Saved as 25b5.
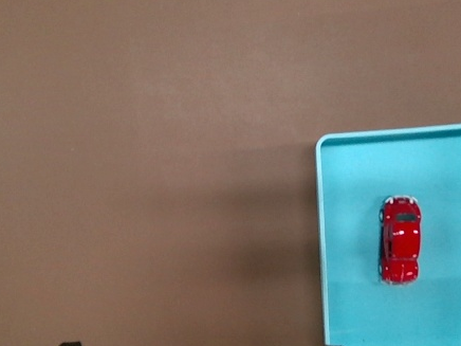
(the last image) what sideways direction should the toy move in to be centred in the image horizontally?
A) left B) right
A
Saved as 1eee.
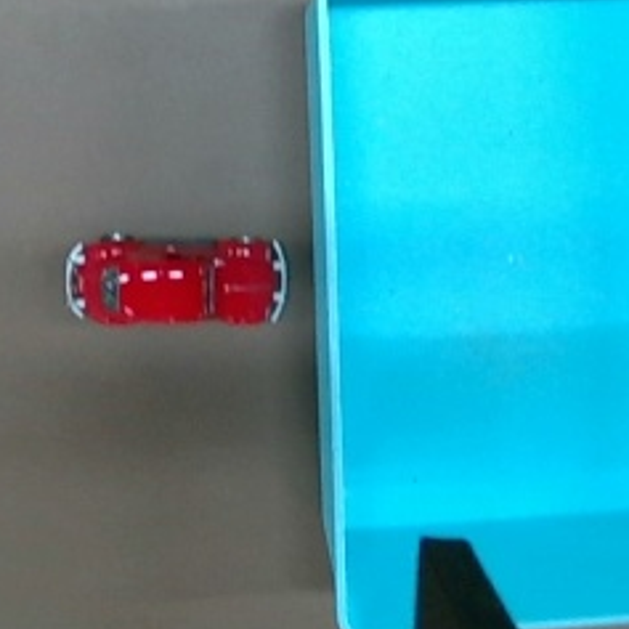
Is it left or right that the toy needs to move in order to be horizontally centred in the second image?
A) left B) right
B
